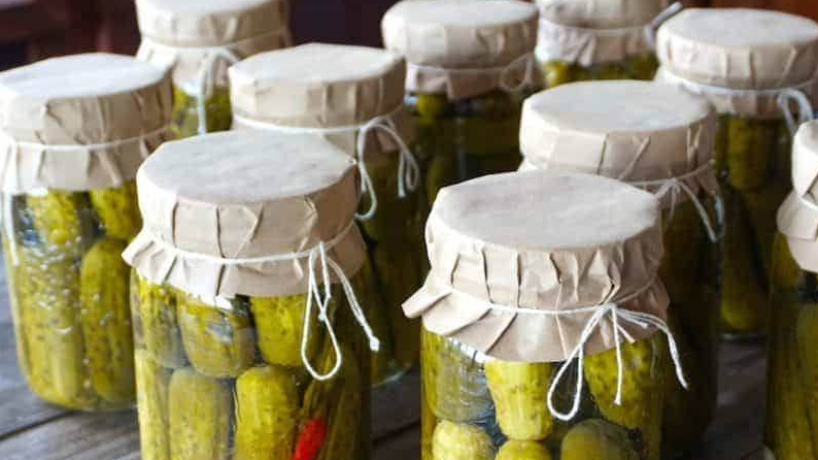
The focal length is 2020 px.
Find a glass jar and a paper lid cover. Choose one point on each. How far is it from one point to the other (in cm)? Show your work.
Glass jar: at (540, 397), depth ≈ 82.0 cm
Paper lid cover: at (538, 261), depth ≈ 79.4 cm
Difference across the image ≈ 5.5 cm
Depth difference = 82.0 − 79.4 = 2.6 cm
Straight-line distance = √(difference across the image² + depth difference²) = √(5.5² + 2.6²) = 6.1 cm
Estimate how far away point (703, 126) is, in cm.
93.2
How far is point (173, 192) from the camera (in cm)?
85.6
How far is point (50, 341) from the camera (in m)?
1.015
